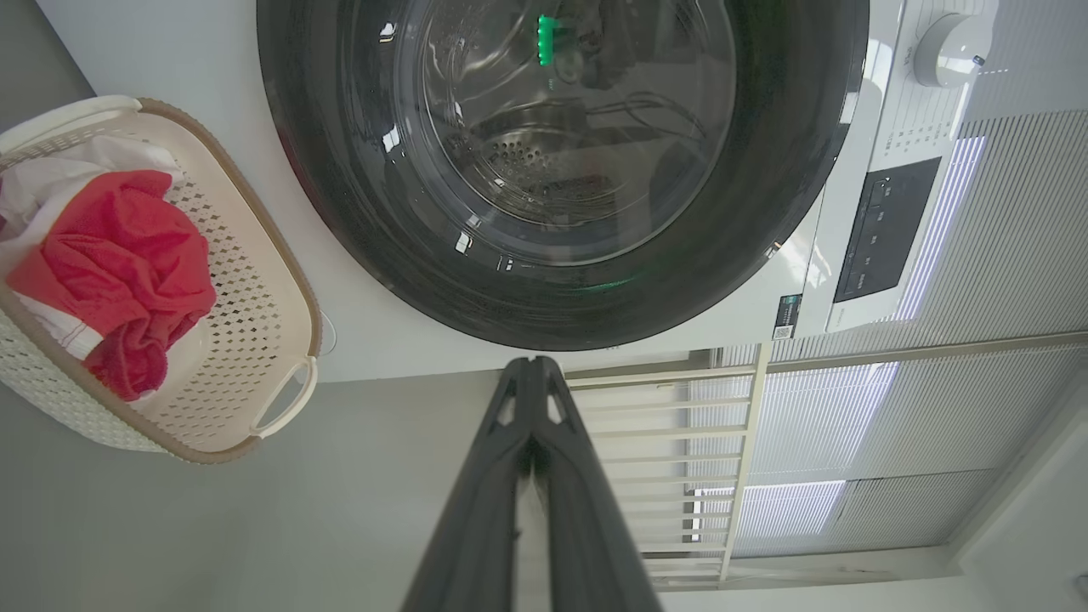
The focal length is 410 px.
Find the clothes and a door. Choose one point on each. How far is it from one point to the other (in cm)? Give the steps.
Clothes: pixel (127, 256), depth ≈ 29.3 cm
Door: pixel (357, 237), depth ≈ 39.3 cm
Difference across the image ≈ 13.4 cm
Depth difference = 39.3 - 29.3 = 10.0 cm
Straight-line distance = √(difference across the image² + depth difference²) = √(13.4² + 10.0²) = 16.7 cm
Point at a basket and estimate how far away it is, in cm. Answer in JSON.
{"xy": [229, 212], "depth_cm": 41.1}
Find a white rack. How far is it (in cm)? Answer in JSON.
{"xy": [663, 434], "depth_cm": 177.6}
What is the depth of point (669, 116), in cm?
35.6
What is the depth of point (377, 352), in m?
0.531
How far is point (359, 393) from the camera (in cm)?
73.7
